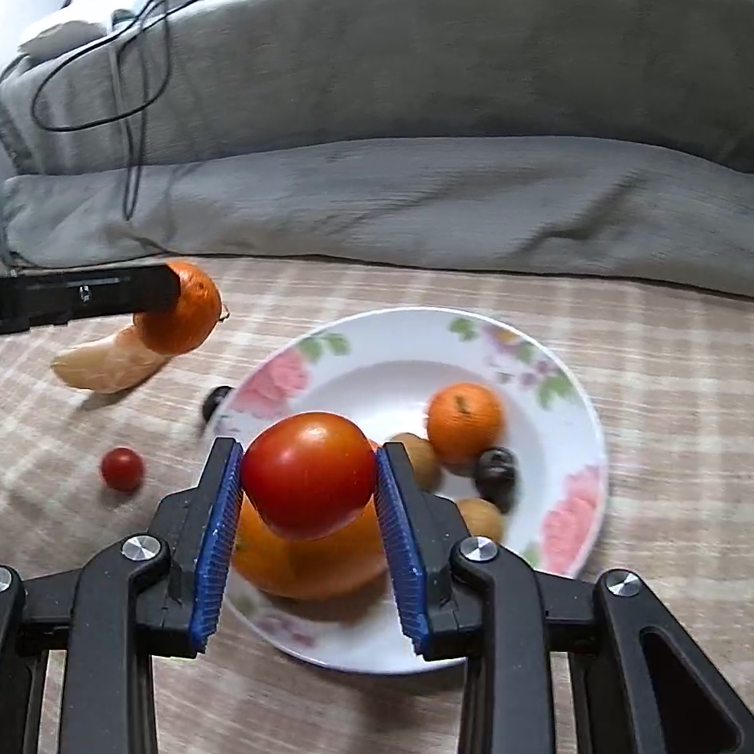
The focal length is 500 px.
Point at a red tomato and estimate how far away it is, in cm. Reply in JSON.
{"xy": [310, 469], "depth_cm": 11.0}
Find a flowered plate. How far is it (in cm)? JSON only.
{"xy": [373, 367], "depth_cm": 25.4}
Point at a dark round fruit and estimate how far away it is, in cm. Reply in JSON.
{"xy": [493, 469], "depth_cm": 18.6}
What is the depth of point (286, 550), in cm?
14.5
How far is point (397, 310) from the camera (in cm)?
25.8
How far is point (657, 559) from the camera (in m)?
0.153
